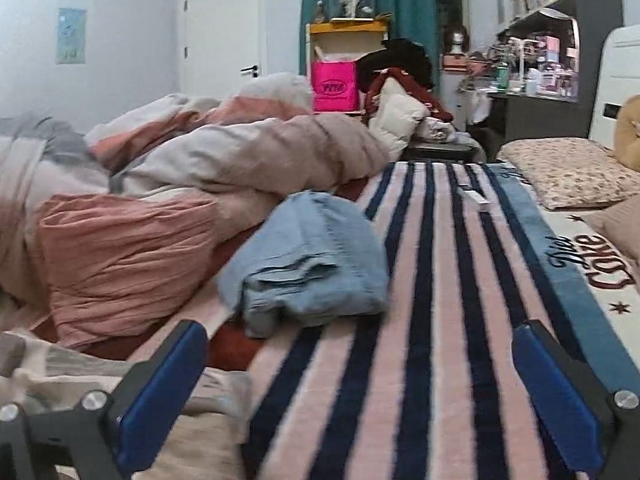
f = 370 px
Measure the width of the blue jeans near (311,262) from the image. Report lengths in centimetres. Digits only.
25.4
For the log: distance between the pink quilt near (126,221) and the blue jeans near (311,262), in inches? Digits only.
10.5
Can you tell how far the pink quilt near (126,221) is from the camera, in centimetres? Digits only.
42.9
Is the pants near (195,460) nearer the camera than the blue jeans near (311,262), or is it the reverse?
pants
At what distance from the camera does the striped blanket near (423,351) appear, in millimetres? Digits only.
417
